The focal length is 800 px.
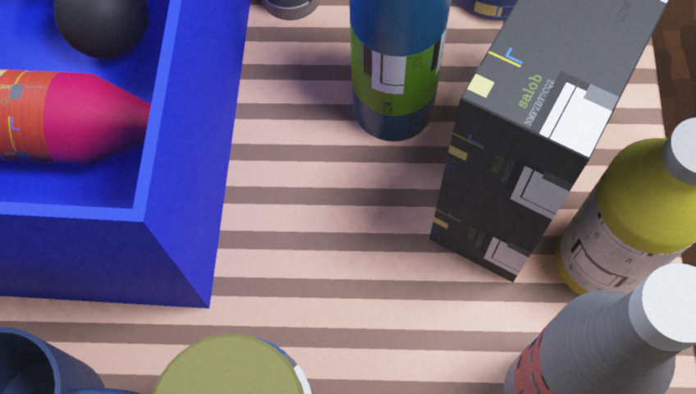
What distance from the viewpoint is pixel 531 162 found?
38.1cm

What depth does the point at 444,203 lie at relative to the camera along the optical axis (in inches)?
18.93

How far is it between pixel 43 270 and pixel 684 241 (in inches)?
14.23

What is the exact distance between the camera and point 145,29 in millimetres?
586

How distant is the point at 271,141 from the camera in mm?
581

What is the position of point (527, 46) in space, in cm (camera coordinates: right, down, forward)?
(8.4, -7.1, 37.3)

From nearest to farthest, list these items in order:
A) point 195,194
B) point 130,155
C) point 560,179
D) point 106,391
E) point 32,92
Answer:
point 560,179 → point 106,391 → point 195,194 → point 32,92 → point 130,155

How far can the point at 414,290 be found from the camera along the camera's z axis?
537 mm

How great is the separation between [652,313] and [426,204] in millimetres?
274

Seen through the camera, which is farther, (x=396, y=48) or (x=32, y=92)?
(x=32, y=92)

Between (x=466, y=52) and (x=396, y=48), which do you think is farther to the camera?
(x=466, y=52)

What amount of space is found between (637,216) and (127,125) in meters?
0.33

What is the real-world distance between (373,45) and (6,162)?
29.1 centimetres

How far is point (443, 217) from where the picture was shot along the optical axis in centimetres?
50.1

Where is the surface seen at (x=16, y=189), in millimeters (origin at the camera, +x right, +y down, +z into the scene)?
(-237, -6, 568)

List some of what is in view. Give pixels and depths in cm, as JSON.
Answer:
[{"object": "ball", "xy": [102, 25], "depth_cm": 55.5}, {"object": "bottle", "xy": [66, 117], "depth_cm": 52.0}, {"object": "box", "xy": [534, 122], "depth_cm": 35.8}]

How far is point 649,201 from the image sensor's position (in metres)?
0.40

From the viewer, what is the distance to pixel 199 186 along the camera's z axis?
489 mm
